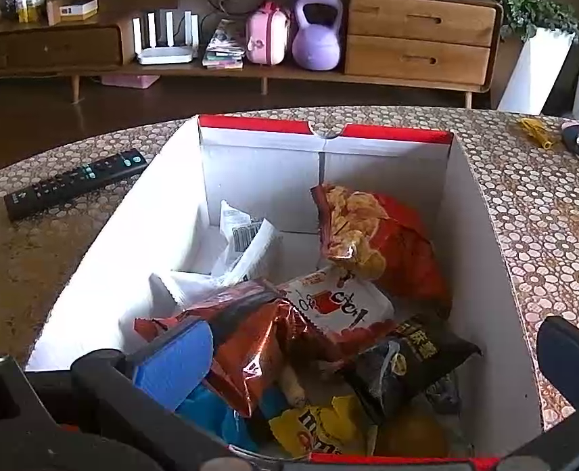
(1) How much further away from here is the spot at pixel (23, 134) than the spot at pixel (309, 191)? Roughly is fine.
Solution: 50 inches
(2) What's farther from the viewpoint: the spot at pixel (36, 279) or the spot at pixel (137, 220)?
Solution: the spot at pixel (36, 279)
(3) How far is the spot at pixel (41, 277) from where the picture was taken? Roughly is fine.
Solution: 16 inches
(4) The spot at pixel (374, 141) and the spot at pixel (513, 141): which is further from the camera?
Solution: the spot at pixel (513, 141)
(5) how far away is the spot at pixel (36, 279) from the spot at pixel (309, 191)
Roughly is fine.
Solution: 10 inches
